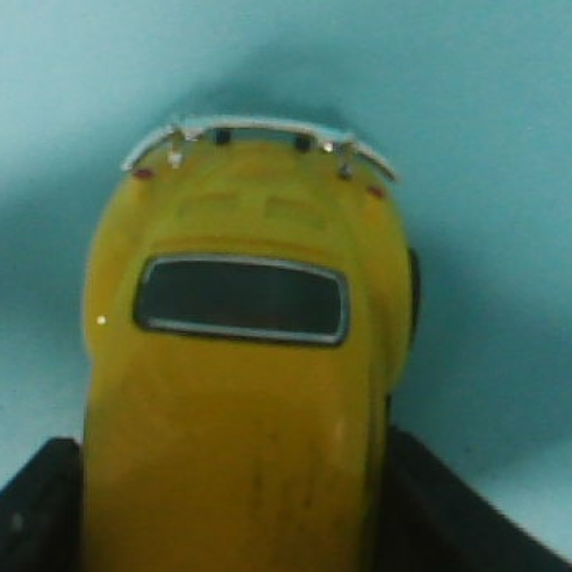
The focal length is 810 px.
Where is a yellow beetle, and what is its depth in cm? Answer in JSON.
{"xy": [253, 282], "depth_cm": 9.9}
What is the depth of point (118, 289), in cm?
10.6
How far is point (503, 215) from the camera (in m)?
0.128
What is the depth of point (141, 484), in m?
0.093
